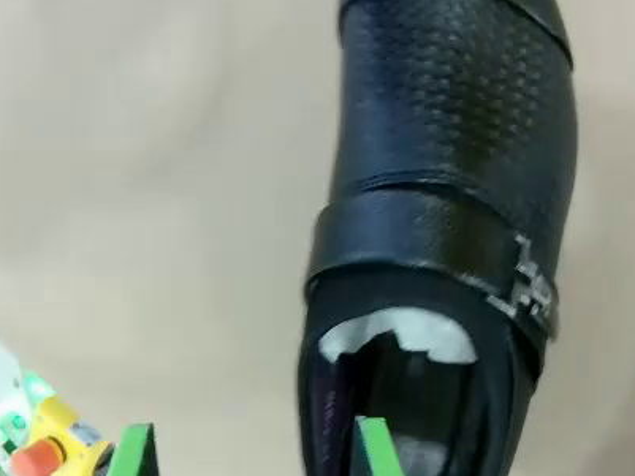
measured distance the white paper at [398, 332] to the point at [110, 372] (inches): 8.8
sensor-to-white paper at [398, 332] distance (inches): 6.2
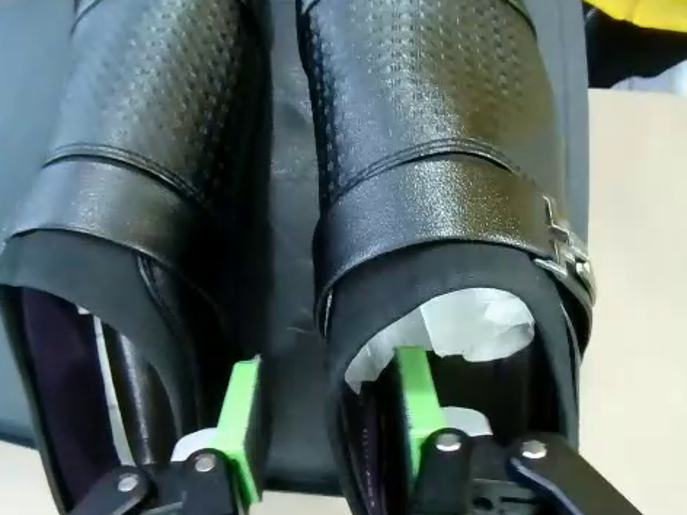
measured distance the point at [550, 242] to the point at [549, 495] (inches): 2.2
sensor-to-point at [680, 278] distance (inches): 10.8
